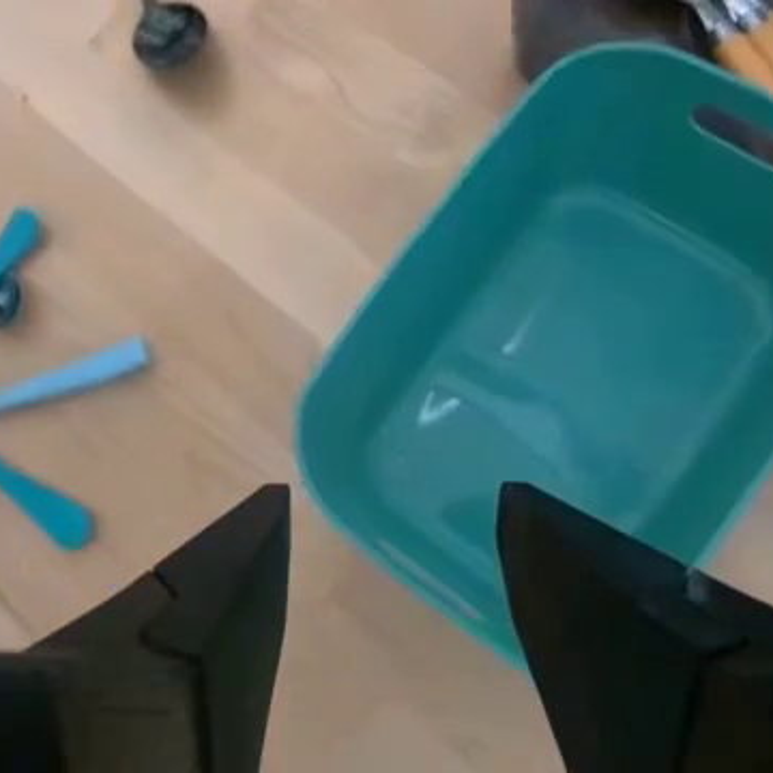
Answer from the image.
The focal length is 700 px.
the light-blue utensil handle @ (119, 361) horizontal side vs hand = left
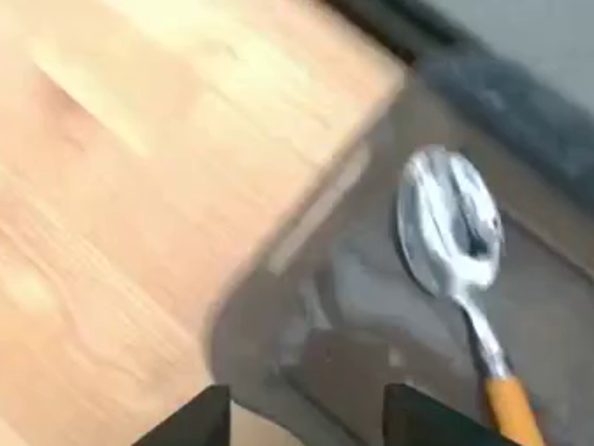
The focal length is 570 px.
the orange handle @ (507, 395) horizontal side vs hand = right
